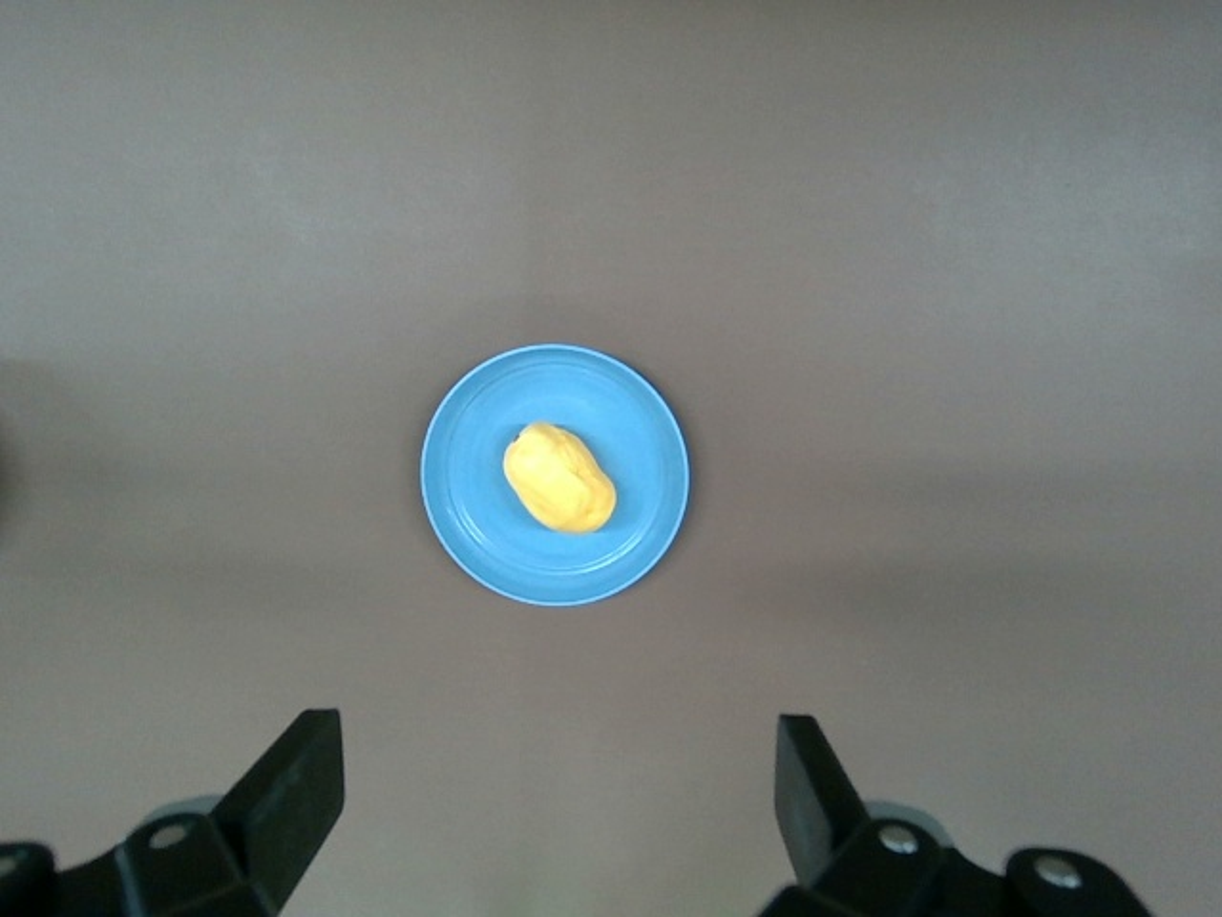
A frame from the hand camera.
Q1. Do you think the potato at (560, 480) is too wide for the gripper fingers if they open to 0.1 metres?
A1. No

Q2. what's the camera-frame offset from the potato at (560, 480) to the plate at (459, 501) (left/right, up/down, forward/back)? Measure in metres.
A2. 0.082 metres left, 0.018 metres down and 0.053 metres forward

